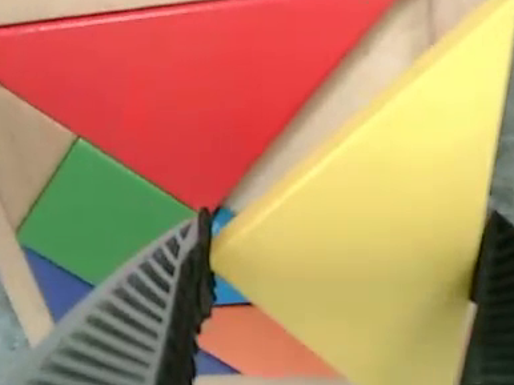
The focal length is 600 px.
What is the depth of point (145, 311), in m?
0.095
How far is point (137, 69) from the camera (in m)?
0.125
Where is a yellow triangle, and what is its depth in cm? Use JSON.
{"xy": [356, 252], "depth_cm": 10.8}
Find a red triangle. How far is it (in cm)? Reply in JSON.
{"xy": [181, 89], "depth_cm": 12.6}
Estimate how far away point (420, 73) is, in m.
0.095
